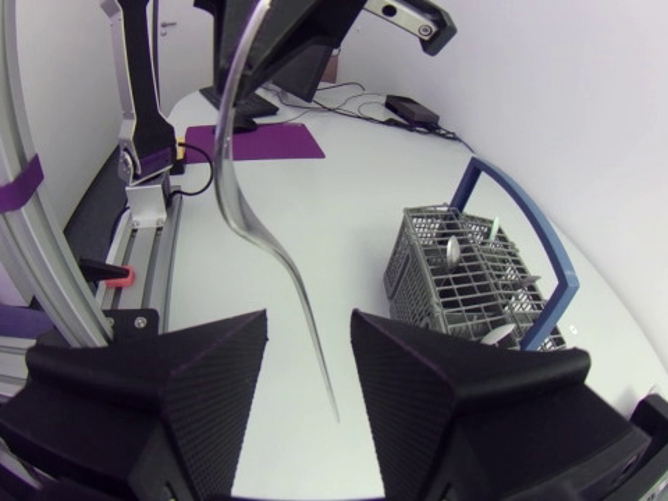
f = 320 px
Depth order question: does the surface at x=348, y=448 come after the surface at x=550, y=301 going away from the camera? Yes.
Estimate depth: the surface at x=266, y=277. 42.9 centimeters.
how far apart the surface at x=253, y=362 and the surface at x=550, y=301 22.0 centimeters.
Estimate the distance from the camera to the surface at x=523, y=219. 68.5 centimeters.
